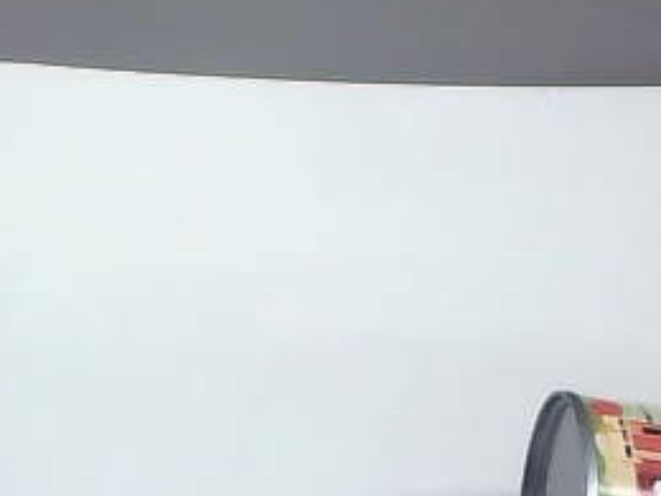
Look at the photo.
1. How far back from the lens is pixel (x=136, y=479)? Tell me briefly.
32.9 cm or so.
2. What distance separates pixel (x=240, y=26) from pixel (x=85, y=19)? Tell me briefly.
Around 11.9 cm.
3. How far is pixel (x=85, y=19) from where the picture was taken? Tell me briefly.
Pixel (x=85, y=19) sits about 84.4 cm away.
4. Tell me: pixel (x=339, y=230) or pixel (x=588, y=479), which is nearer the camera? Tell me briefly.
Pixel (x=588, y=479) is nearer.
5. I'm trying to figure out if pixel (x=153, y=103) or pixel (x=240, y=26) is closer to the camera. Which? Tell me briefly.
That's pixel (x=153, y=103).
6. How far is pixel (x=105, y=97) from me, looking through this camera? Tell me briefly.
About 45.4 cm.
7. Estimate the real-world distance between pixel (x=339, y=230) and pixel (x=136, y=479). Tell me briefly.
That's roughly 12.7 cm.
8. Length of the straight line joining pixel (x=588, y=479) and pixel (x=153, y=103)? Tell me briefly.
Close to 25.0 cm.
